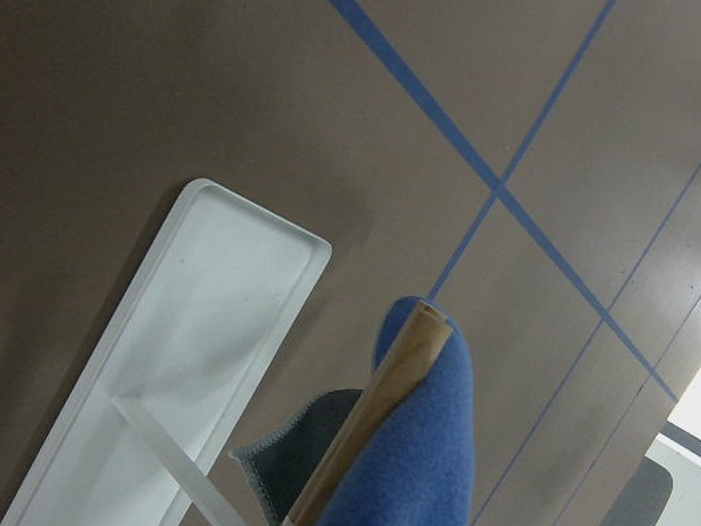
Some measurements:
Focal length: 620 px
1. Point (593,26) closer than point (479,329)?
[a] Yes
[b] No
[a]
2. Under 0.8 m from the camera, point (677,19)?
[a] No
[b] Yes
[b]
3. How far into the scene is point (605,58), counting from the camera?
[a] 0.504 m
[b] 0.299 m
[a]
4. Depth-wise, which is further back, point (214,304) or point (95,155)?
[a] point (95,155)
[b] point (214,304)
[b]
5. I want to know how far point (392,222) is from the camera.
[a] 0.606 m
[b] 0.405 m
[b]
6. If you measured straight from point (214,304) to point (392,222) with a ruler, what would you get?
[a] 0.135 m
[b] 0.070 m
[a]
